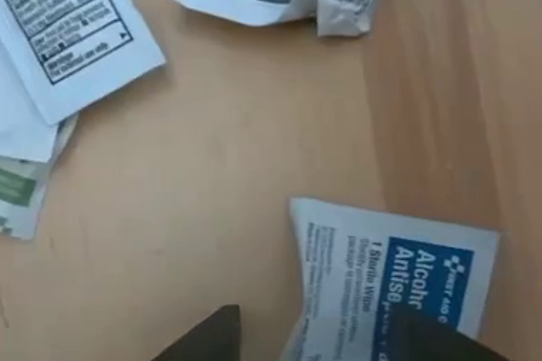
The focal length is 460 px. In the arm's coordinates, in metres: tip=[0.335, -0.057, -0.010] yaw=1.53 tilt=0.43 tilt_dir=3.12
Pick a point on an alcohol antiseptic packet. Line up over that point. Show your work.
Alcohol antiseptic packet: pixel (384, 313)
Where the gripper would land: (319, 321)
Offset right in the picture ≈ 0.014 m
Offset up in the picture ≈ 0.003 m
Picture right, in the arm's axes = (cos(yaw), sin(yaw)) = (cos(1.53), sin(1.53)) = (0.041, 0.999)
Picture up, in the arm's axes = (-sin(yaw), cos(yaw)) = (-0.999, 0.041)
Move = offset right * picture right + offset up * picture up = 0.014 * (0.041, 0.999) + 0.003 * (-0.999, 0.041) = (-0.002, 0.014) m
New position = tip + move = (0.335, -0.057) + (-0.002, 0.014) = (0.333, -0.043) m
Length of the move = sqrt((-0.002)^2 + 0.014^2) = 0.014 m
Lined up already (within 0.02 m)? 0.014 < 0.02, so yes
